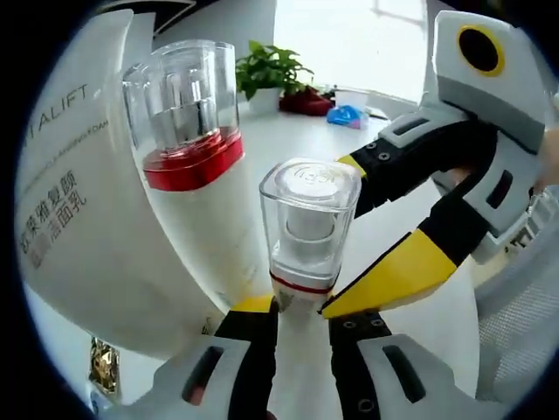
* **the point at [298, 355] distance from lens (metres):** 0.107
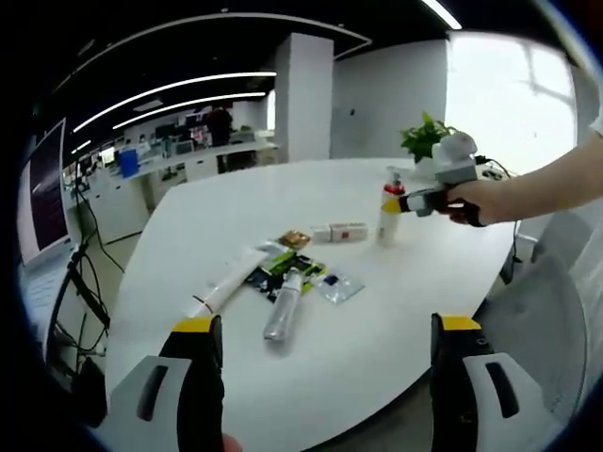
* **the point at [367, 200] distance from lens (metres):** 0.646
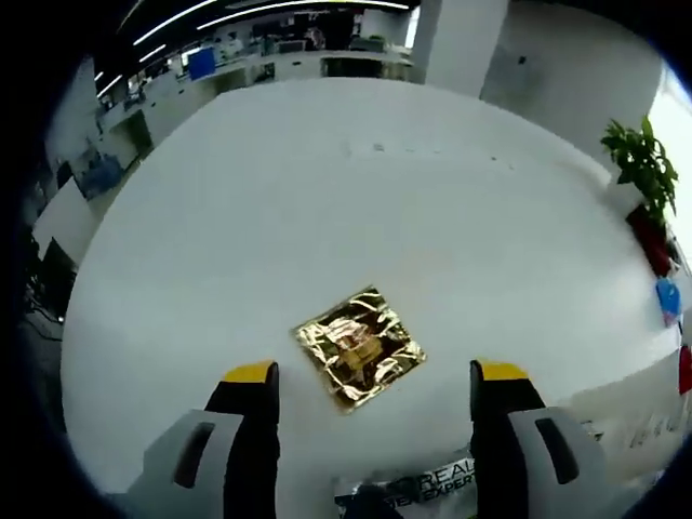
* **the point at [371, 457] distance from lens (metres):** 0.098
